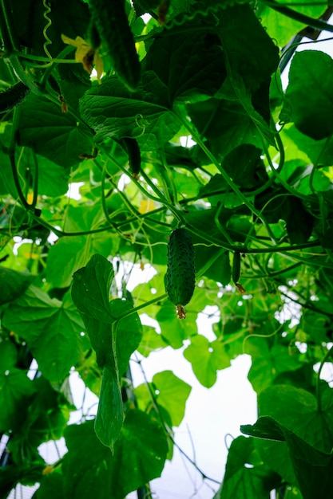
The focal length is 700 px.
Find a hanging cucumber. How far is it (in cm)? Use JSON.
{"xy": [180, 270], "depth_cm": 68.0}
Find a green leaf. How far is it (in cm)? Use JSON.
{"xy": [107, 339], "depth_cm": 82.5}
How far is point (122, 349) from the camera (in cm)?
87.5
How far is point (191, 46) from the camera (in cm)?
69.4
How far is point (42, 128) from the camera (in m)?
0.923
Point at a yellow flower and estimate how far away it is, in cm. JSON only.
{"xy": [85, 55], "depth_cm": 54.2}
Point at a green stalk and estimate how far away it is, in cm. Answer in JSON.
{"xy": [227, 178], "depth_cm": 77.0}
